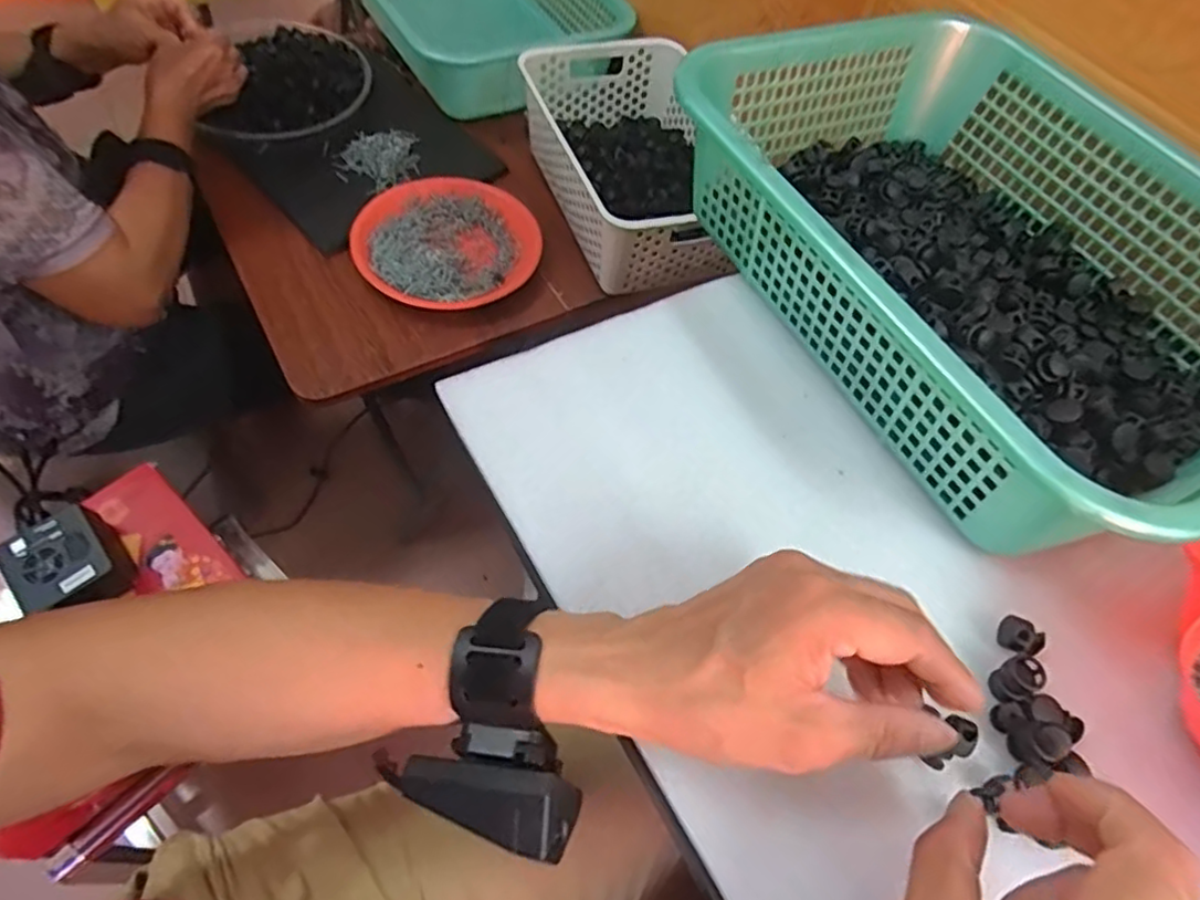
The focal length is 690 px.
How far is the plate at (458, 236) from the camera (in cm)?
76.2
